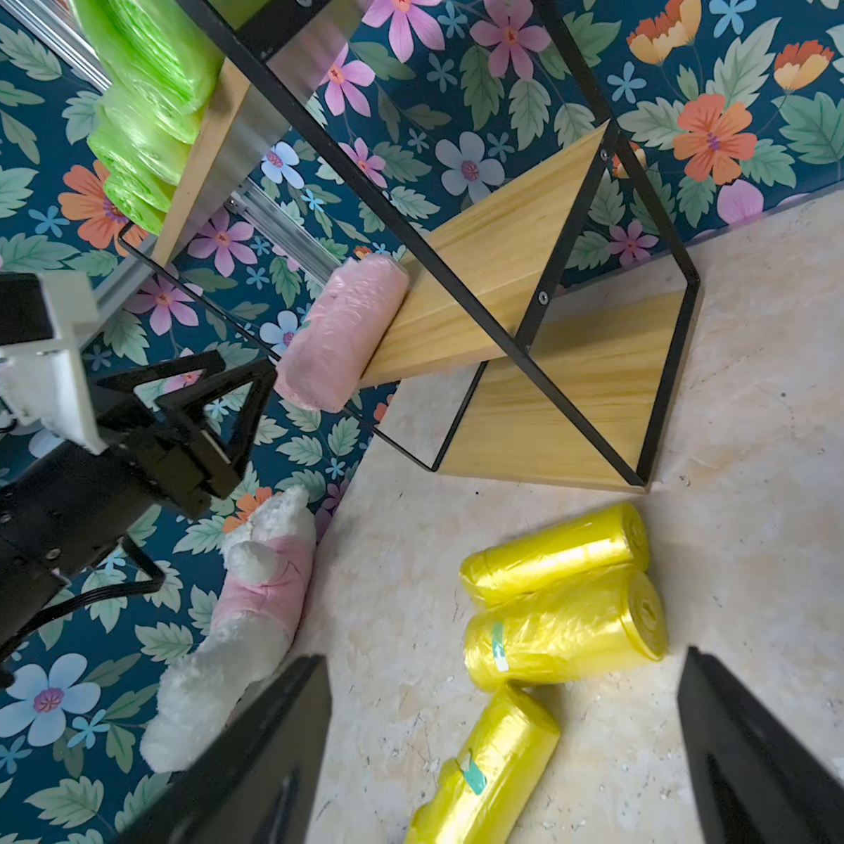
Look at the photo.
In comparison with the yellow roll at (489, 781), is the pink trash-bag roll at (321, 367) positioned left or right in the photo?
left

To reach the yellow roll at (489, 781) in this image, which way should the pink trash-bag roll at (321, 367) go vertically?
down

